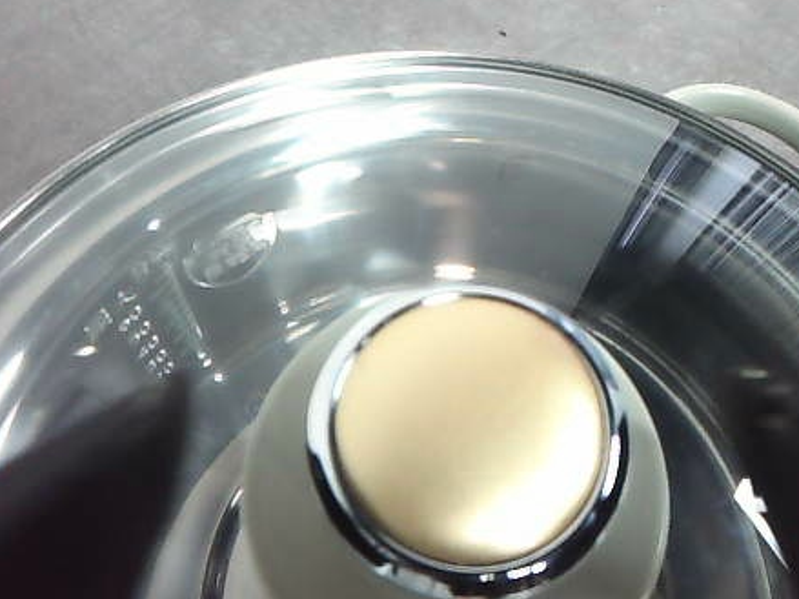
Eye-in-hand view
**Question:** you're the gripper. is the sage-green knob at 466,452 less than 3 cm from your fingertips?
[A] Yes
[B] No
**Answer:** [A]

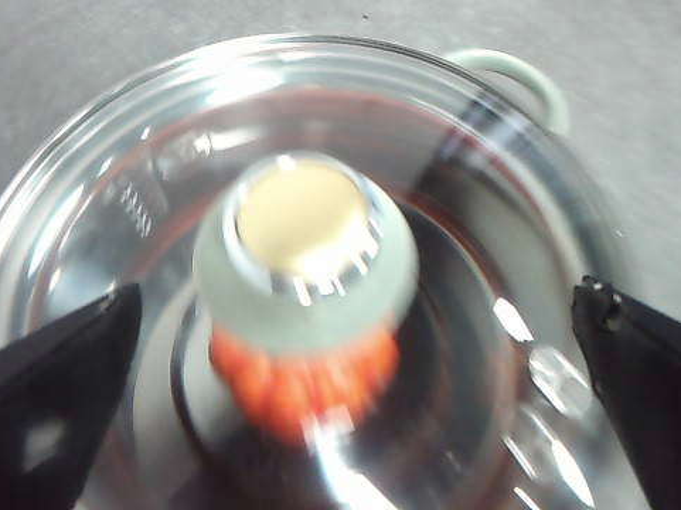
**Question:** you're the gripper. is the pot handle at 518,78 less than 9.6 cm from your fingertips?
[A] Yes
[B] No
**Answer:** [B]

